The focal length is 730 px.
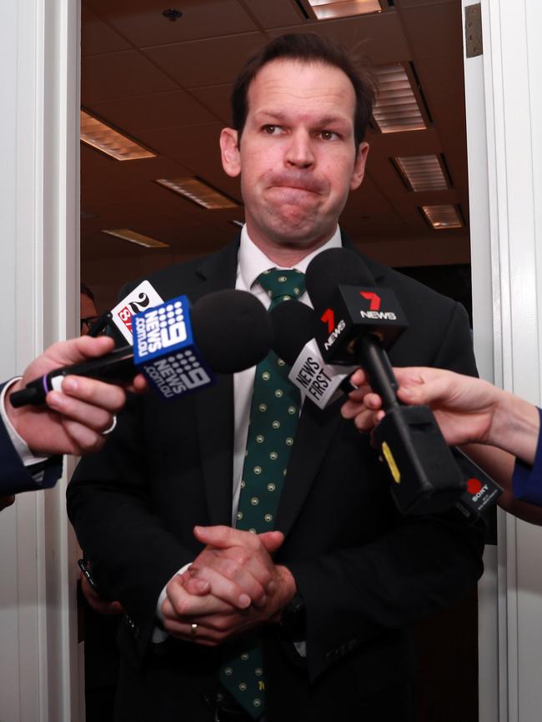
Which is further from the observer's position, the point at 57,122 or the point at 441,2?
the point at 441,2

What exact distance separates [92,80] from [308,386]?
14.5 feet

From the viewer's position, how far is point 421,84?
5.08 m

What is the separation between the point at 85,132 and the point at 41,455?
543cm

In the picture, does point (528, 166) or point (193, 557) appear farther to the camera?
point (528, 166)

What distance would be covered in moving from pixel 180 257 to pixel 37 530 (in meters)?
10.5

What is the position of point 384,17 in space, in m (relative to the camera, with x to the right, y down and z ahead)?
(0.64, -1.93, 4.08)

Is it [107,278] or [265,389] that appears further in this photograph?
[107,278]

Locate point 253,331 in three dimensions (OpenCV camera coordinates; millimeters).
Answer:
(-25, -41, 1015)

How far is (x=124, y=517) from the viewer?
131cm

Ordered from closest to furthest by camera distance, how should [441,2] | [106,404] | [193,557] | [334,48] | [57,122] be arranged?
[106,404]
[193,557]
[334,48]
[57,122]
[441,2]

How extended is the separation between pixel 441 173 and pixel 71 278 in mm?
6336

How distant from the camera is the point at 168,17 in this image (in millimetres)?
4059

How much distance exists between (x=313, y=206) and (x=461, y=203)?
7902mm

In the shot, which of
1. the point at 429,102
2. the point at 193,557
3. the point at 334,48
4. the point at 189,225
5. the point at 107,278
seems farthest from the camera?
the point at 107,278

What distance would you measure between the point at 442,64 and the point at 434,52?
20 centimetres

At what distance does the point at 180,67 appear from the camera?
474 cm

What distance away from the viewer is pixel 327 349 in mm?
992

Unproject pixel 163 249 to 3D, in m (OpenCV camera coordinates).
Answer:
(-1.69, -1.75, 11.44)

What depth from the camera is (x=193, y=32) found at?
4.22 meters

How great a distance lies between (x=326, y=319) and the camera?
3.29 feet

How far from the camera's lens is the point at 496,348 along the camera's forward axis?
1562 millimetres

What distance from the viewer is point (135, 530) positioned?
1280 millimetres
